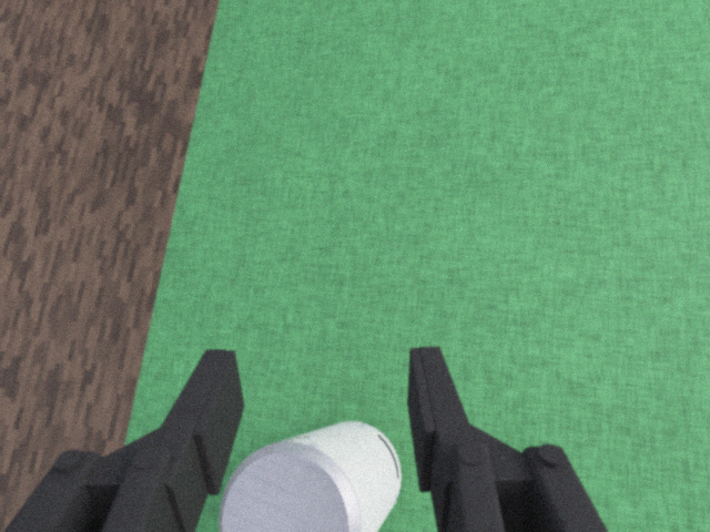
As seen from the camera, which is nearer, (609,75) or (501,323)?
(501,323)

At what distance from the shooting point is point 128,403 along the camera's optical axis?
122.4cm

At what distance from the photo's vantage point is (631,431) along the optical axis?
27.3 cm

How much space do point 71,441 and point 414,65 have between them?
136.2 centimetres

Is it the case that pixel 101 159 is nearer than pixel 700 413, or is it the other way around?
pixel 700 413

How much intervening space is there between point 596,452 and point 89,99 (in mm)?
1789

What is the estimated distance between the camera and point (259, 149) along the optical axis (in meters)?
0.390

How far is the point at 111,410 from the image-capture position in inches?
48.47

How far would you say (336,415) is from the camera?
1.045ft

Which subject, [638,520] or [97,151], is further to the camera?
[97,151]

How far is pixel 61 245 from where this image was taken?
55.75 inches

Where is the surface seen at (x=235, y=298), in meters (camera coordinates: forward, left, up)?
(0.360, 0.095, -0.026)

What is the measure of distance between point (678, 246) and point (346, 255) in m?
0.223

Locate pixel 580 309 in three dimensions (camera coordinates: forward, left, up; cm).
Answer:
(29.7, -14.9, -2.9)

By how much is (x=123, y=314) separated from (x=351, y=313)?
1.174 metres

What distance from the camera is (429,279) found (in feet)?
1.070

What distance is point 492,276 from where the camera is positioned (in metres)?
0.316
